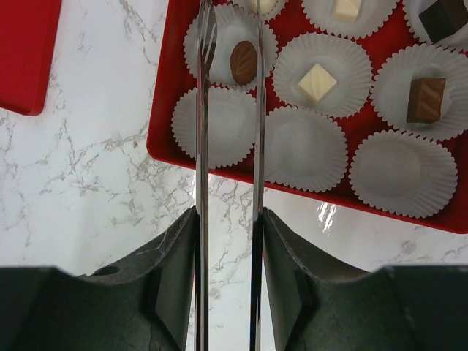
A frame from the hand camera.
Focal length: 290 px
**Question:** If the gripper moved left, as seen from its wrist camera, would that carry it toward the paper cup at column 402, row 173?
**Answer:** no

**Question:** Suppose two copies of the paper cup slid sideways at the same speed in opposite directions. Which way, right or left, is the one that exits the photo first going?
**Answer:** right

